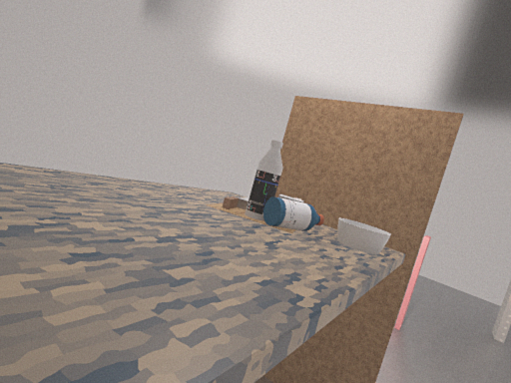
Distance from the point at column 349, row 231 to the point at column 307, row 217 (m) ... 0.104 m
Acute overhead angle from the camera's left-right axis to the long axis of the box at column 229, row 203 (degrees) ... 75 degrees
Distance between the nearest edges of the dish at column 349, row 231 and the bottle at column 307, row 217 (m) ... 0.036 m
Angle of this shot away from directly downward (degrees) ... 85 degrees
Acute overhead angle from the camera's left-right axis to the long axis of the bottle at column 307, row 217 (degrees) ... 31 degrees
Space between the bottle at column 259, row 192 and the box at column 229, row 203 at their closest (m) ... 0.041 m
